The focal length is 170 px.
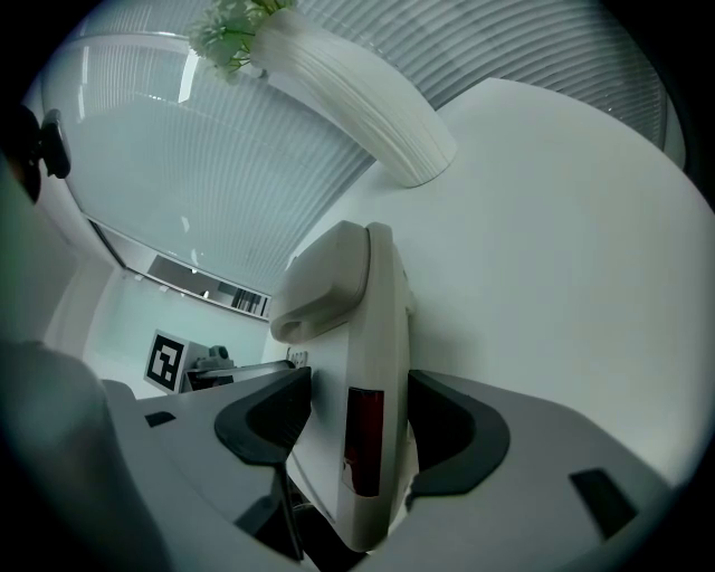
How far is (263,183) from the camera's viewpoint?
1.275 feet

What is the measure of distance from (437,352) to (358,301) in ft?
0.21

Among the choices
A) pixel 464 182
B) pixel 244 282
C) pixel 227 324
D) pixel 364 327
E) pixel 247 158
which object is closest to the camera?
pixel 364 327

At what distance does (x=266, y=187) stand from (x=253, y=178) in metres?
0.05

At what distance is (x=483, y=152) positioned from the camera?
10.8 cm

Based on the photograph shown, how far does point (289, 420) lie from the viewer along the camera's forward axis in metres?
0.06

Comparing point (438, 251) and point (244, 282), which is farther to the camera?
point (244, 282)

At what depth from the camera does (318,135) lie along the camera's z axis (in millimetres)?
298

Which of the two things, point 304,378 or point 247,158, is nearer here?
point 304,378

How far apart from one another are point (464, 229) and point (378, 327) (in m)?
0.10

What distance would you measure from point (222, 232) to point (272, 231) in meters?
0.22

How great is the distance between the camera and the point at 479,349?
0.253 ft

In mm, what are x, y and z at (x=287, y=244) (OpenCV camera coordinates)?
(-255, -152, 574)

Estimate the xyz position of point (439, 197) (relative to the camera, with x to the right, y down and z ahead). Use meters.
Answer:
(0.075, -0.082, 0.137)

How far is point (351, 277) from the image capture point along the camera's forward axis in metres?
0.07

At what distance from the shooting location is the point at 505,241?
0.08 meters

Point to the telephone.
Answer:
(358, 369)

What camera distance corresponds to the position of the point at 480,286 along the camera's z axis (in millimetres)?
88
